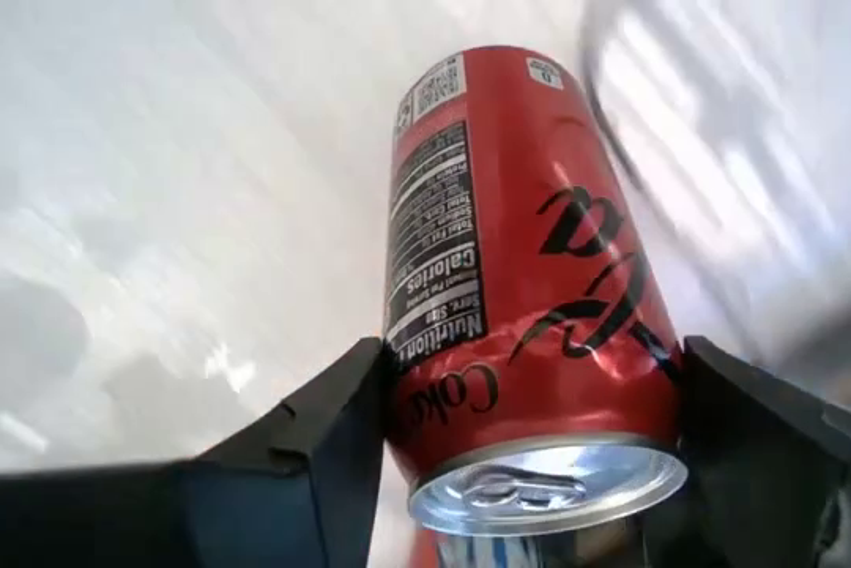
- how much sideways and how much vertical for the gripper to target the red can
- Roughly 0.6 cm to the left and 1.8 cm up.
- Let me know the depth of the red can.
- It's roughly 9.1 cm from the lens.
